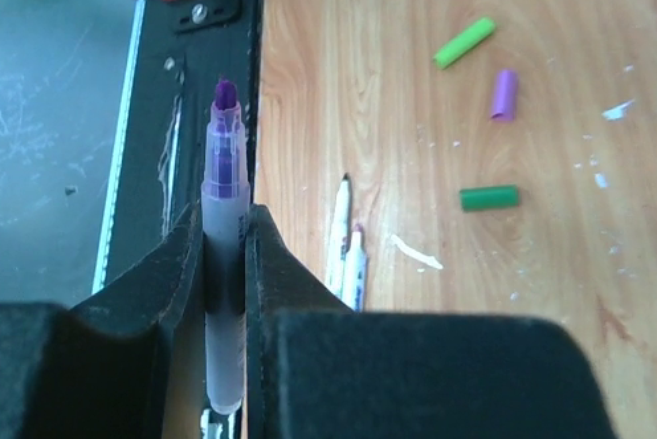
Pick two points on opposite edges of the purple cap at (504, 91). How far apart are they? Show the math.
True size ≈ 3.2 cm
Edges: (502, 121), (506, 69)
Size in pixels = sqrt((506 - 502)^2 + (121 - 69)^2) = 52 px
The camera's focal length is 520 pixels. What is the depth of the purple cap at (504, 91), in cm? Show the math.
Distance from the camera = focal length * true size / size in pixels = 520 * 3.2 / 52 = 32.0 cm
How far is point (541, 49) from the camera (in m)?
0.32
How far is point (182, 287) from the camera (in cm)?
8.8
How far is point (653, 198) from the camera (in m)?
0.27
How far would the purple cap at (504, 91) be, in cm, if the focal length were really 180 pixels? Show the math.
Distance from the camera = focal length * true size / size in pixels = 180 * 3.2 / 52 = 11.1 cm
